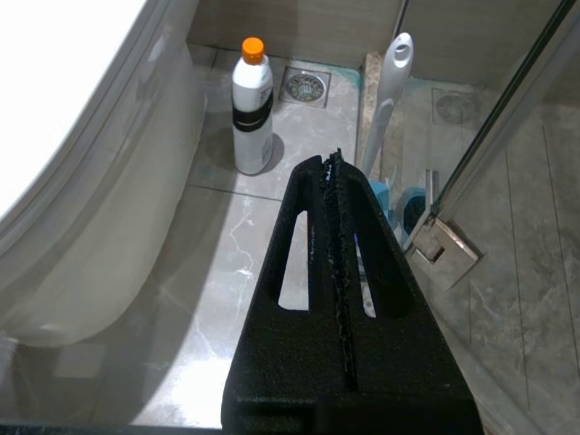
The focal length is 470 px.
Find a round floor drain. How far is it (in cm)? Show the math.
Position in the image: (305, 88)
Endpoints: (287, 83), (324, 92)
Apparent span = sqrt((324 - 287)**2 + (92 - 83)**2) = 38 px
Real span ~ 7.9 cm
Distance = focal length * real span / apparent span = 470 * 7.9 / 38 = 97.7 cm
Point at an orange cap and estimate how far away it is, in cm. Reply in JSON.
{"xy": [254, 48], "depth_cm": 64.6}
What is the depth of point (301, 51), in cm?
97.2
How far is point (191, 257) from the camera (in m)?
0.758
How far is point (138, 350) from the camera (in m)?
0.679
